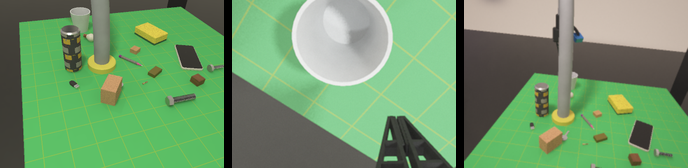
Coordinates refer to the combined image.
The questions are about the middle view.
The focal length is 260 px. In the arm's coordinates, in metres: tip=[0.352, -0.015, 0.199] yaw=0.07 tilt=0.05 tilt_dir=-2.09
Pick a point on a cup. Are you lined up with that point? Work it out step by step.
Cup: pixel (342, 36)
Going straight down, the gripper lands at: (379, 52)
Gap right in the picture ≈ -0.040 m
Gap up in the picture ≈ 0.019 m
Picture right, in the arm's axes = (cos(yaw), sin(yaw)) = (cos(0.07), sin(0.07)) = (0.998, 0.070)
Picture up, in the arm's axes = (-sin(yaw), cos(yaw)) = (-0.070, 0.998)
Move = gap right × picture right + gap up × picture up = -0.040 × (0.998, 0.070) + 0.019 × (-0.070, 0.998) = (-0.041, 0.016) m
Target = tip + move = (0.352, -0.015) + (-0.041, 0.016) = (0.311, 0.001) m
Distance to move = √((-0.041)² + 0.016²) = 0.044 m
Lined up (within 0.02 m)? 0.044 ≥ 0.02, so no
